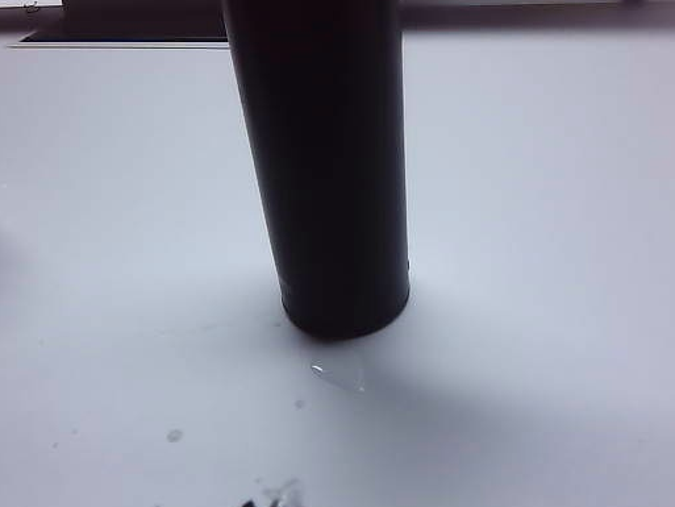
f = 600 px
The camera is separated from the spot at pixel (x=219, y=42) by 0.651 m.
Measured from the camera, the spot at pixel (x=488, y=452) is 0.228 m away.
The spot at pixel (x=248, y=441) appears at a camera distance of 0.242 m.
